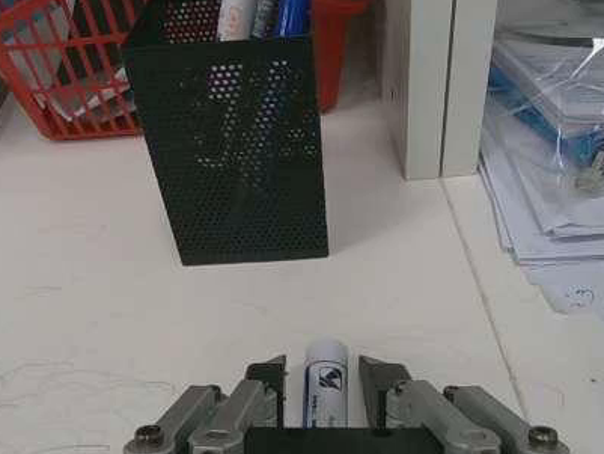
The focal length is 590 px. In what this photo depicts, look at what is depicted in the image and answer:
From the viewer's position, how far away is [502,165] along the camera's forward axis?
1.027 ft

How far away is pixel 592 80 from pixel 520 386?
0.566 feet

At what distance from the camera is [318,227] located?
0.884ft

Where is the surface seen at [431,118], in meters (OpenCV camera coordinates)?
(0.065, -0.054, 0.296)

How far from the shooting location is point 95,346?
9.91 inches

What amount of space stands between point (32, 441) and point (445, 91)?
0.236 meters

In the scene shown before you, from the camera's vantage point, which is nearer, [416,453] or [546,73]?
[416,453]

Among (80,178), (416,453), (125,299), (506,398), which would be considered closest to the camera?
(416,453)

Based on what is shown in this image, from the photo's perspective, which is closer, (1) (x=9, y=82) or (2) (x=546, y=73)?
(2) (x=546, y=73)

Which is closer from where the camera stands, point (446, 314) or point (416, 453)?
point (416, 453)

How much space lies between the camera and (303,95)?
22.8 cm

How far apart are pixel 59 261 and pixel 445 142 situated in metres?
0.206

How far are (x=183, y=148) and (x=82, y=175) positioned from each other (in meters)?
0.139

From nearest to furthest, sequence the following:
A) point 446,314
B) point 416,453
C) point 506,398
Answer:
point 416,453, point 506,398, point 446,314

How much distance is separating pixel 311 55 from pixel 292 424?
13.6 centimetres

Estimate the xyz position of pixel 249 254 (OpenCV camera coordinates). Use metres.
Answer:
(-0.025, 0.013, 0.279)

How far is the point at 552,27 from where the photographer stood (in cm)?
36.3

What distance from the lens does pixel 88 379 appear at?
23.9 centimetres

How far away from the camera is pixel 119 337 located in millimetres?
254

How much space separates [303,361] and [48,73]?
0.764 ft

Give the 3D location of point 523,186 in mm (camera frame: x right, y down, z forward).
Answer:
(110, -20, 293)

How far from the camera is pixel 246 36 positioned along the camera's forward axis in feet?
0.866

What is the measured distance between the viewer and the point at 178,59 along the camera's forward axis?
8.56 inches
